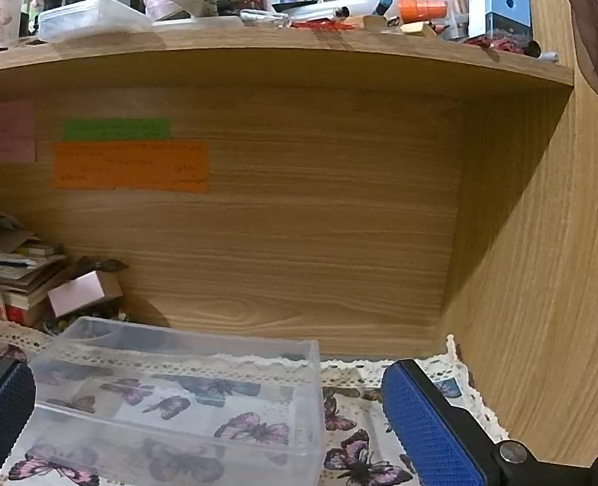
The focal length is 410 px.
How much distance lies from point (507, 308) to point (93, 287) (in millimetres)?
450

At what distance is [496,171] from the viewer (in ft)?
1.319

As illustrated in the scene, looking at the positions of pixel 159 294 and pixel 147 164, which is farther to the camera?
pixel 159 294

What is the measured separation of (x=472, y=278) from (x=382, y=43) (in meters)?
0.301

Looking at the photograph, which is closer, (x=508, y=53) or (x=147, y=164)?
(x=508, y=53)

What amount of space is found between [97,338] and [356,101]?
1.319ft

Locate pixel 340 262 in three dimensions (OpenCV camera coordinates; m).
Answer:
(0.053, 0.023, 0.515)

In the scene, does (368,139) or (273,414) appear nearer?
(273,414)

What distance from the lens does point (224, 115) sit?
0.460 metres

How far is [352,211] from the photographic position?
500mm

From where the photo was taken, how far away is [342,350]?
0.547 metres

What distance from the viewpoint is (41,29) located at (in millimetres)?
213

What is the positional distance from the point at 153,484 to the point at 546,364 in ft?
1.100

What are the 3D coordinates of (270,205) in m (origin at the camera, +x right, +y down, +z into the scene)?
(-0.034, -0.044, 0.493)

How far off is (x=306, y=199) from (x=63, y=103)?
0.331 meters

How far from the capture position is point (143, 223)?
48.8 cm

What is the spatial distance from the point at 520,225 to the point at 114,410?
437mm

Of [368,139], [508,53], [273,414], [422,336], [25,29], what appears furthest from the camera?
[422,336]

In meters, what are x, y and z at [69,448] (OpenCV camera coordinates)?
(-0.175, 0.168, 0.262)

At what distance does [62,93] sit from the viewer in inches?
17.06

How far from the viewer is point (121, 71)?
12.64 inches

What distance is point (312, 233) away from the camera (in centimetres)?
50.5

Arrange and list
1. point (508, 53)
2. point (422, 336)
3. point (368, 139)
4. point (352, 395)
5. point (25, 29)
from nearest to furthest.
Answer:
point (508, 53), point (25, 29), point (352, 395), point (368, 139), point (422, 336)
